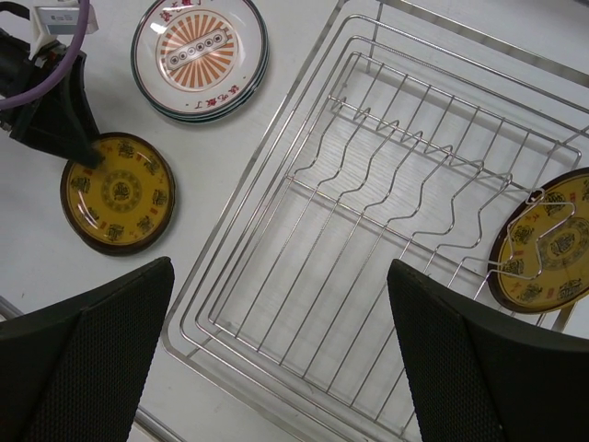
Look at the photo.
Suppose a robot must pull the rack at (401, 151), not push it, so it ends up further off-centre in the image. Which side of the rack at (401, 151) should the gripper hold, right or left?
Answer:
Right
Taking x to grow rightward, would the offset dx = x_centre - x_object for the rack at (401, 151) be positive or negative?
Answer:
Negative
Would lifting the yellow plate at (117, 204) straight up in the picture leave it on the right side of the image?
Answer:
No
